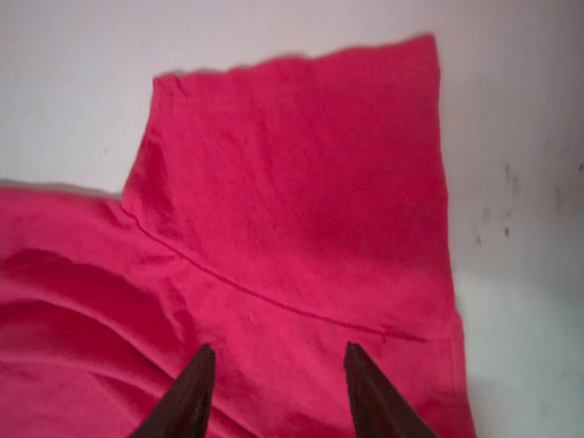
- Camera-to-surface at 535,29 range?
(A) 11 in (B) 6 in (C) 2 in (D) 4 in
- (B)
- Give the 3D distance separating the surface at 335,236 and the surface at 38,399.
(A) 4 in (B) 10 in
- (B)
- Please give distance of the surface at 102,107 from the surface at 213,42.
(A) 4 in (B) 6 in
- (A)
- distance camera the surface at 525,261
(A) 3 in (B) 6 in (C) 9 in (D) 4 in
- (B)
